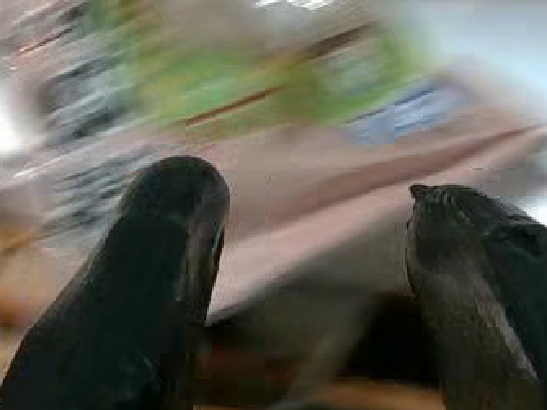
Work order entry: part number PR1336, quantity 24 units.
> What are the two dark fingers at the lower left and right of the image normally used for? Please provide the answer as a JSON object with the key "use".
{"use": "gripping and holding objects"}
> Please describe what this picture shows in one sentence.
The picture is a heavily blurred view past two dark gripper fingers, with a pale pinkish surface and indistinct green, blue and white patches beyond them.
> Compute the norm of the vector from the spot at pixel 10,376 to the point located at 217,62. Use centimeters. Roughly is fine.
13cm.
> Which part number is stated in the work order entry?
PR1336
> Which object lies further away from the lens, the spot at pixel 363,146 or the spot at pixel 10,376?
The spot at pixel 363,146.
